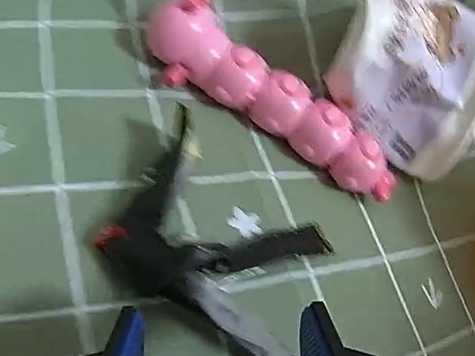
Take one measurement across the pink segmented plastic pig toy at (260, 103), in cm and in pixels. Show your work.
True size ~ 13.5 cm
Endpoints: (152, 10), (365, 193)
Size in pixels = sqrt((365 - 152)**2 + (193 - 10)**2) = 281 px
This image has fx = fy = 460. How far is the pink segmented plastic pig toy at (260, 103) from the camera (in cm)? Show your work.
Depth = focal length * true size / size in pixels = 460 * 13.5 / 281 = 22.1 cm
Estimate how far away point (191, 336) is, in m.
0.16
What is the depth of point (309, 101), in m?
0.21
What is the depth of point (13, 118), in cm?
17.5
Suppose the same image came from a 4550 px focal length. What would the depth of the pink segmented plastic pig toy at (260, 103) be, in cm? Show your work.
Depth = focal length * true size / size in pixels = 4550 * 13.5 / 281 = 218.6 cm
